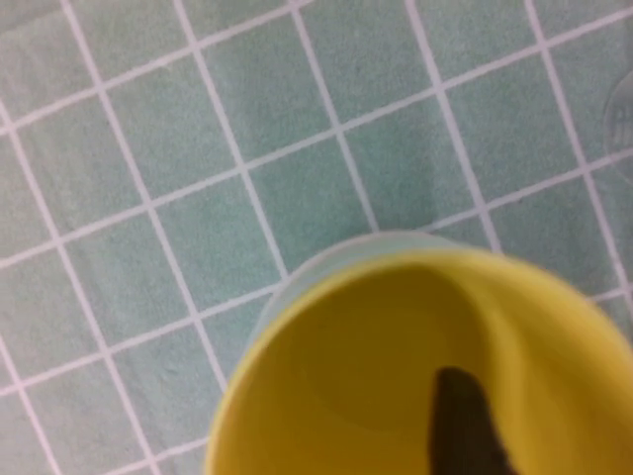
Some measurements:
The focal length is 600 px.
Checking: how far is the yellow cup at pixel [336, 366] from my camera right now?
The depth is 9.6 inches.

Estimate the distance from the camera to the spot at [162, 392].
10.2 inches or so.

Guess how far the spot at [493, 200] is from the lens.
Close to 9.7 inches.

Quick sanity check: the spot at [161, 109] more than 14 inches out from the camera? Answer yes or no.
no

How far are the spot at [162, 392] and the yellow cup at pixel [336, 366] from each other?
3.1 inches or so.

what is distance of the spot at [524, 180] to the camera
That's 9.6 inches.

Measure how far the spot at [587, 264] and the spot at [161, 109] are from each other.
That's roughly 7.3 inches.

